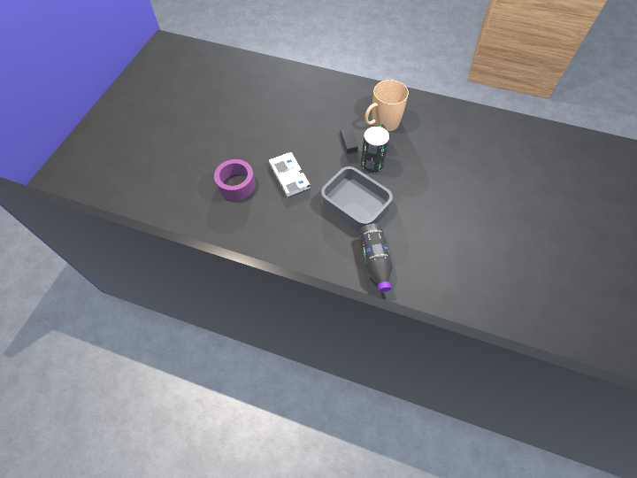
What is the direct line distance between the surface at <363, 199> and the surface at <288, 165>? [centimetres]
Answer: 23.1
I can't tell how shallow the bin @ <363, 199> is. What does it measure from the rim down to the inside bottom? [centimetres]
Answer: 4.0
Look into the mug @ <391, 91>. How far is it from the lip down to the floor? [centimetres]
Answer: 10.8
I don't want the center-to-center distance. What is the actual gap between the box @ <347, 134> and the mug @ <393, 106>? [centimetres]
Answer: 4.5
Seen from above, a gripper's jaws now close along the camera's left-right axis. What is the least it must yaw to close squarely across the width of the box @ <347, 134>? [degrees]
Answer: 12
